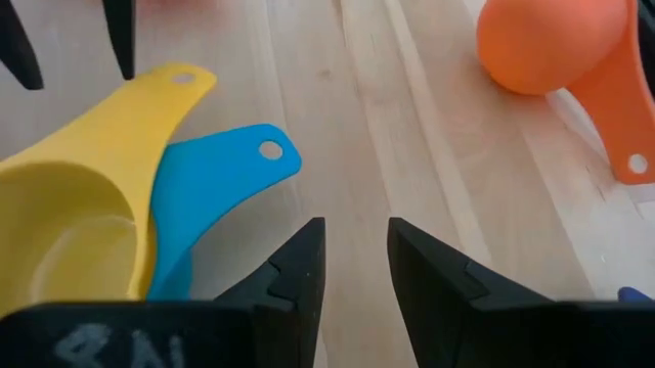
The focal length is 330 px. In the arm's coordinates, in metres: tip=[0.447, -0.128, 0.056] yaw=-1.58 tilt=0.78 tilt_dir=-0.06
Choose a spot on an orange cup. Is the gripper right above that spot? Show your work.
Orange cup: pixel (573, 61)
Spot straight below the gripper: (340, 271)
Offset right in the picture ≈ 0.119 m
Offset up in the picture ≈ 0.100 m
Picture right, in the arm's axes = (cos(yaw), sin(yaw)) = (cos(-1.58), sin(-1.58)) = (-0.009, -1.000)
Picture up, in the arm's axes = (-sin(yaw), cos(yaw)) = (1.000, -0.009)
Move = offset right * picture right + offset up * picture up = 0.119 * (-0.009, -1.000) + 0.100 * (1.000, -0.009) = (0.099, -0.120) m
Target = tip + move = (0.447, -0.128) + (0.099, -0.120) = (0.546, -0.248) m
Length of the move = sqrt(0.099^2 + (-0.120)^2) = 0.156 m
Lined up (within 0.02 m)? 0.156 >= 0.02, so no
